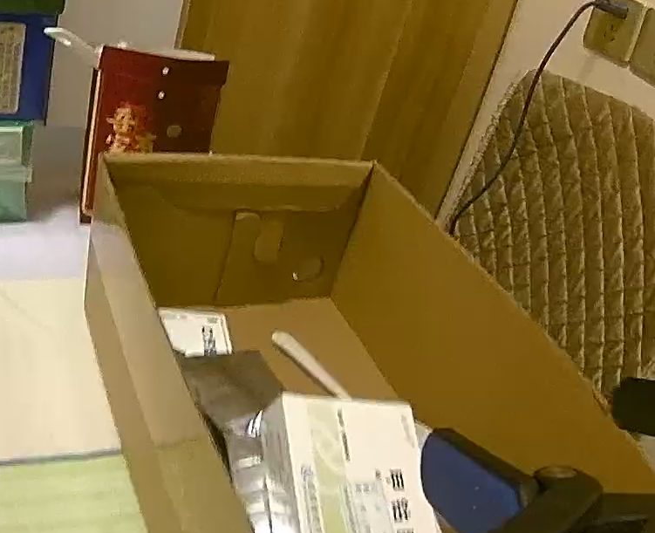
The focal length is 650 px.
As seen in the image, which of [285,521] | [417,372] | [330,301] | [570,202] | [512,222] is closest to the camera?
[285,521]

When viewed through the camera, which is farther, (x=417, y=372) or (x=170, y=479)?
(x=417, y=372)

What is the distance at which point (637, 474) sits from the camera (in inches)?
11.52

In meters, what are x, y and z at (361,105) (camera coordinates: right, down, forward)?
(0.050, -0.217, 0.870)

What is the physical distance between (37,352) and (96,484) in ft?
0.368

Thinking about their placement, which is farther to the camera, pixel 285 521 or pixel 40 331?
pixel 40 331

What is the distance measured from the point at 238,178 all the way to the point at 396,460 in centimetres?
23.0

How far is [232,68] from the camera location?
0.740 meters

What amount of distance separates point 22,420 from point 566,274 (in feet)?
2.145

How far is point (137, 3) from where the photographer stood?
2.675ft

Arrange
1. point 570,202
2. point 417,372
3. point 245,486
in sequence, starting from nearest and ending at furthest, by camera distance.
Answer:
1. point 245,486
2. point 417,372
3. point 570,202

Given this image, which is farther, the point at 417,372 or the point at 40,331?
the point at 417,372

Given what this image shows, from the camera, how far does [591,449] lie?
31.9cm

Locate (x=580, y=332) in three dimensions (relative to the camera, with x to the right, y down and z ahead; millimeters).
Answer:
(315, 79, 760)

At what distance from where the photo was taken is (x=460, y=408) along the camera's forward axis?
0.414 metres

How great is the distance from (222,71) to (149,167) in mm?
126

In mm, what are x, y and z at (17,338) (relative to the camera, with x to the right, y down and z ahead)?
(-208, 49, 403)

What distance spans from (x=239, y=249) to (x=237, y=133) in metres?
0.366

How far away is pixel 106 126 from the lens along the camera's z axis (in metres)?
0.484

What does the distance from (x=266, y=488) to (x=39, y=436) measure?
17.0 cm

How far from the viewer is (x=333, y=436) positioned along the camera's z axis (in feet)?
0.888

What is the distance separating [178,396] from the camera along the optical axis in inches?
9.75

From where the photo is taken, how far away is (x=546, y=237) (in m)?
0.813
